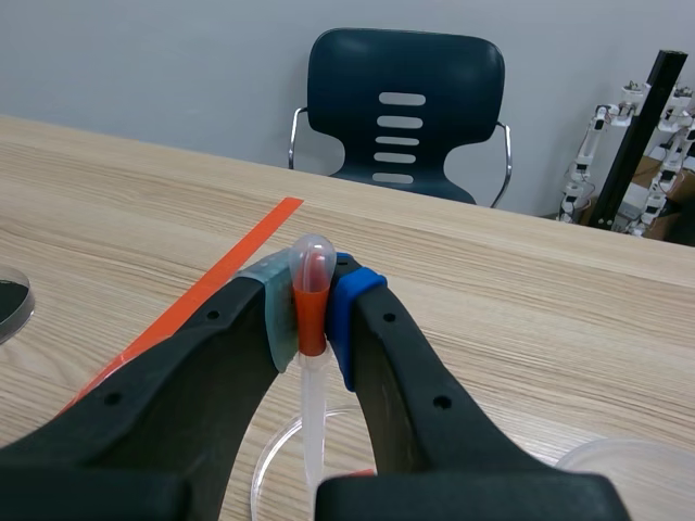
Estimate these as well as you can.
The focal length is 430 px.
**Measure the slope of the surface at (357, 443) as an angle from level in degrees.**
0

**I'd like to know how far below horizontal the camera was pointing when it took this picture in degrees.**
36

